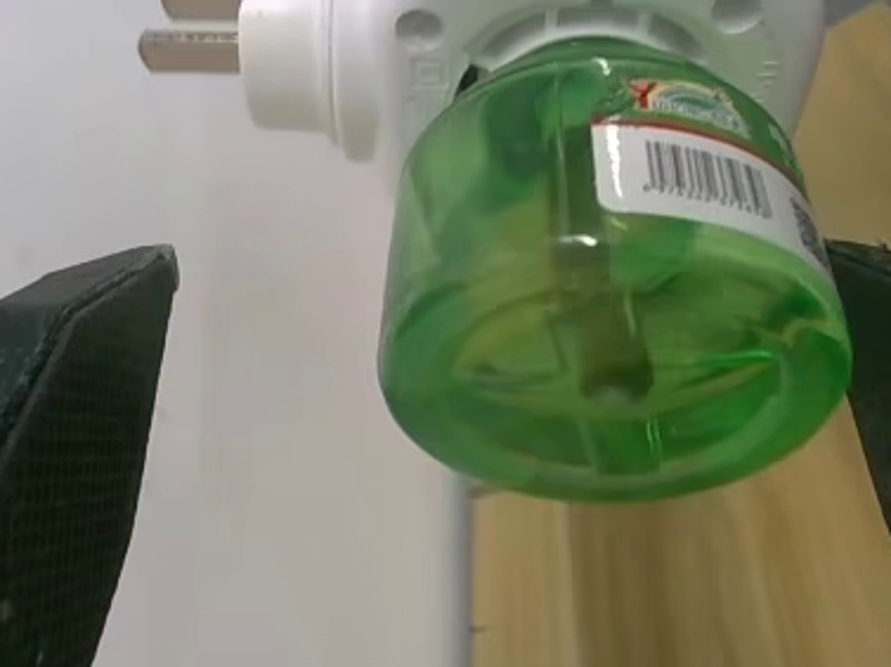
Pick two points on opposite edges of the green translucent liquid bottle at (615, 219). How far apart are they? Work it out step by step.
Physical span ≈ 4.7 cm
Endpoints: (615, 41), (615, 497)
Span in the image = 497 - 41 = 456 px
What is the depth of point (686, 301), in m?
0.082
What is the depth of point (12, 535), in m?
0.063
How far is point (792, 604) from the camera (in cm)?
32.5
